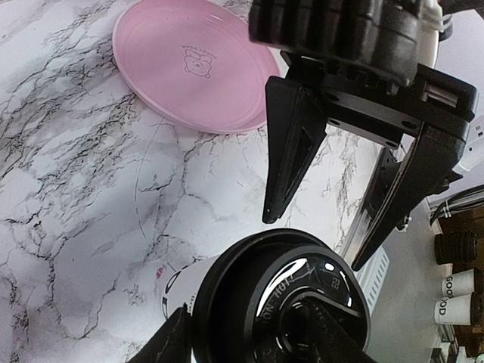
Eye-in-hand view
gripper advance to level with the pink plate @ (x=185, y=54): 224 millimetres.
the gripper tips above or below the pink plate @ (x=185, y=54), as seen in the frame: Below.
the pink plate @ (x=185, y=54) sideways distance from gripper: Left by 68 millimetres.
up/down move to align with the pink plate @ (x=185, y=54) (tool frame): Up by 114 millimetres.
